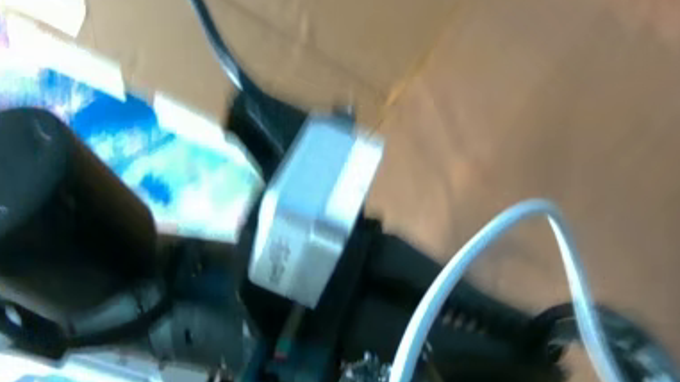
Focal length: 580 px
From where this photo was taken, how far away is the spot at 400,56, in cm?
Approximately 92.4 cm.
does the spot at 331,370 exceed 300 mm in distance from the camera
No
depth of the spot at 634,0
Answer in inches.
About 19.1 in.
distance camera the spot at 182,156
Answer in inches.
Looks like 39.2 in.
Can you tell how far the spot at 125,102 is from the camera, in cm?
94.8 cm from the camera.
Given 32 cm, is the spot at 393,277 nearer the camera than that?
Yes
